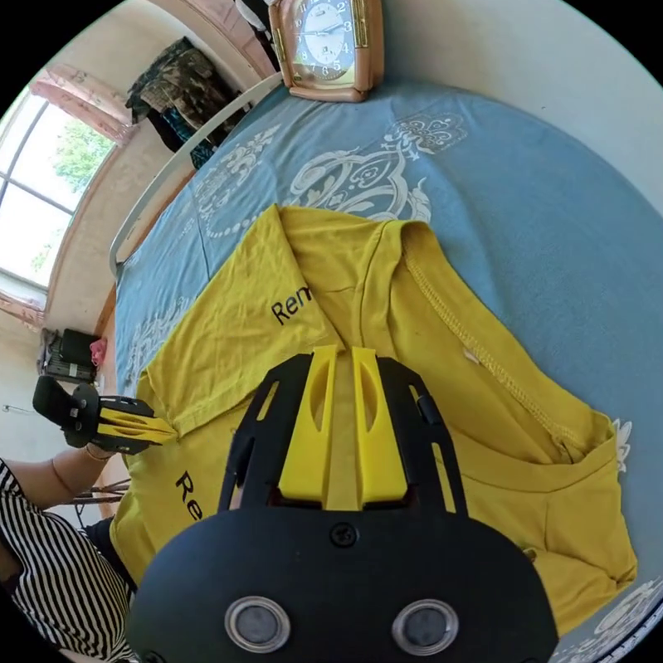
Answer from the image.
checking depth order, pixel 246,254 or pixel 441,161 nearer the camera?
[A] pixel 246,254
[B] pixel 441,161
[B]
Is pixel 293,255 further away from the camera than pixel 284,158?
[A] Yes
[B] No
[B]
Tell me the distance from the camera to pixel 399,324.
[A] 0.350 meters
[B] 0.192 meters
[B]
What's the z-distance of pixel 204,343 from the camera?
[A] 0.289 meters
[B] 0.501 meters
[C] 0.167 meters
[A]
How far does the camera sit from pixel 212,266?
[A] 0.355 meters
[B] 0.727 meters
[C] 0.174 meters
[A]
